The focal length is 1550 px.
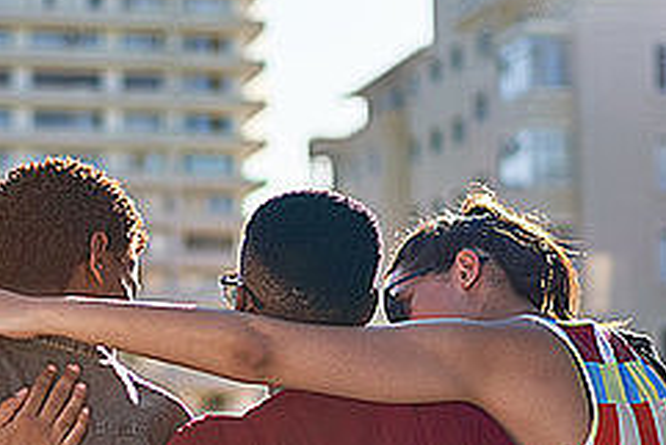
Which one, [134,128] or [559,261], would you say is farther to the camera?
[134,128]

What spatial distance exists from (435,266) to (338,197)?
0.26 metres

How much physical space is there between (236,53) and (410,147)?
20.1m

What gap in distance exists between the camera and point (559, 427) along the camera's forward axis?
1582mm

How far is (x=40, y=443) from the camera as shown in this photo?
1.46m

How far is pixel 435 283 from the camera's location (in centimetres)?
180

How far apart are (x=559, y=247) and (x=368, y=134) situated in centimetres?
4232

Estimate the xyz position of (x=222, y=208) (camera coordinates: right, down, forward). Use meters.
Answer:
(-4.21, -0.53, 59.39)

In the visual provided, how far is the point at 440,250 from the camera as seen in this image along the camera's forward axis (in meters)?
1.81

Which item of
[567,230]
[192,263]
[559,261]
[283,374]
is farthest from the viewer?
[192,263]

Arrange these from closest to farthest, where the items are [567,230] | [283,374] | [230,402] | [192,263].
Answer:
[283,374]
[567,230]
[230,402]
[192,263]

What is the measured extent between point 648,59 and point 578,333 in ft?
109

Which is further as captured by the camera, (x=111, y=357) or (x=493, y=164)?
(x=493, y=164)

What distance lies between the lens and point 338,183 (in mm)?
47279

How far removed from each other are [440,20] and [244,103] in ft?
63.3

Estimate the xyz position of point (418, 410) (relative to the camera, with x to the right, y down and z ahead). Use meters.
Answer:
(0.08, 0.18, 1.52)

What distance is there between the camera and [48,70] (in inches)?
2312

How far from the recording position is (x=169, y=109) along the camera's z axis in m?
59.4

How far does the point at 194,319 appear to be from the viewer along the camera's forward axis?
154cm

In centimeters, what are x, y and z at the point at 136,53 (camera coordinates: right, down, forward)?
(-752, -647, 5961)

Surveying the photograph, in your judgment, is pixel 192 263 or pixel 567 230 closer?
pixel 567 230

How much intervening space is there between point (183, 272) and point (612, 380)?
55530 mm

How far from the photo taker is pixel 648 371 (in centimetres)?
171
